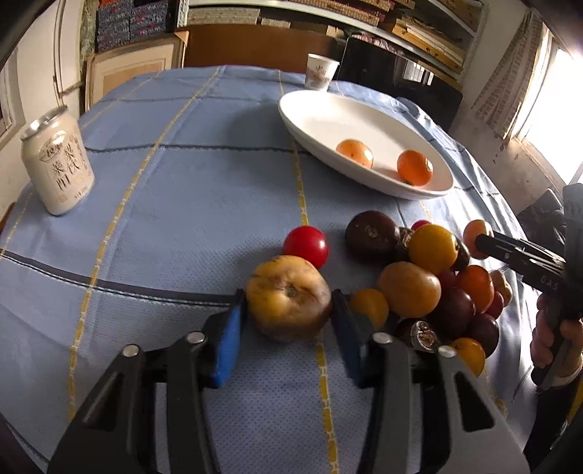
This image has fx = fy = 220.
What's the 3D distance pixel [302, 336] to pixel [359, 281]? roughly 69 mm
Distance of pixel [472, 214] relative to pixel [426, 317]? roughly 253 mm
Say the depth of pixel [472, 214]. roughly 268 mm
